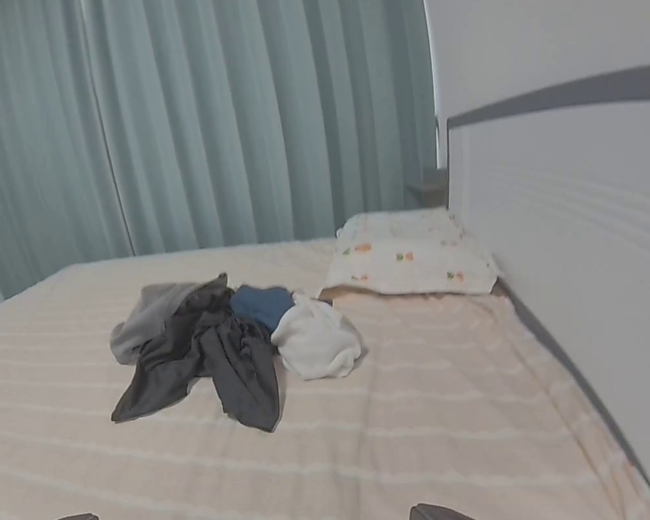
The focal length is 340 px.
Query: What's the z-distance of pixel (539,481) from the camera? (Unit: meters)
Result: ~0.317 meters
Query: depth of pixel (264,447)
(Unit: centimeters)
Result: ~38.5 centimeters
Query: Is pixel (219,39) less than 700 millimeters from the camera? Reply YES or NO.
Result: NO
